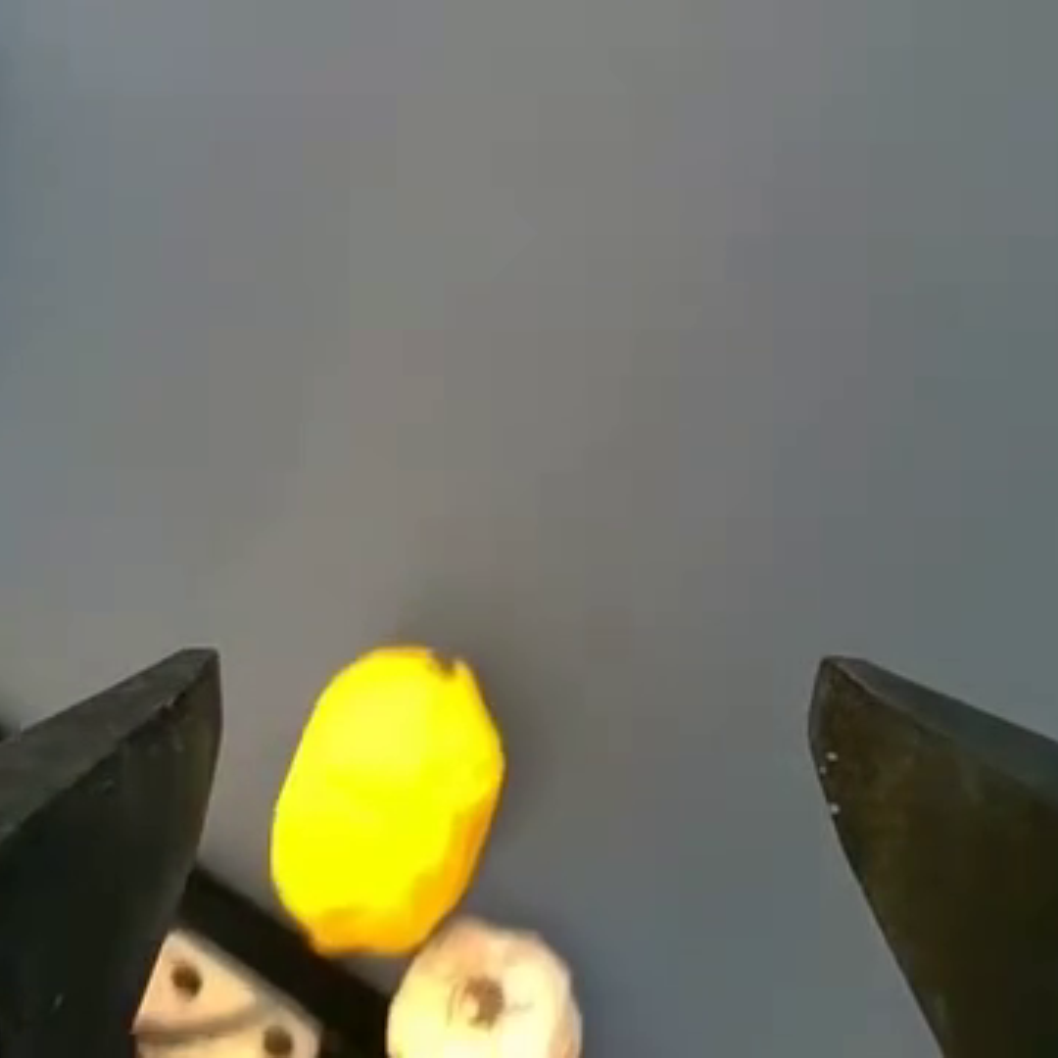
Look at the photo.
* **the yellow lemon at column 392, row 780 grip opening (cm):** 4.4
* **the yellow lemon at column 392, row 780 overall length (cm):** 6.7
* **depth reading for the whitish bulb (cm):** 21.0
